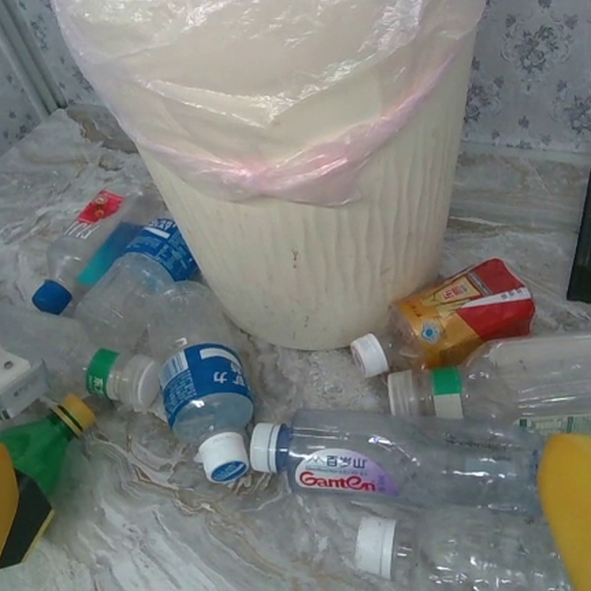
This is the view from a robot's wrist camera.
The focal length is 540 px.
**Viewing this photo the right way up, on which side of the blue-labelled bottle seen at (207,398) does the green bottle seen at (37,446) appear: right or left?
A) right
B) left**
B

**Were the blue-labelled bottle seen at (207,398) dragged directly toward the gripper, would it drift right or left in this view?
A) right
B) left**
A

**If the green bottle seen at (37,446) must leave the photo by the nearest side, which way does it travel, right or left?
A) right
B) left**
B

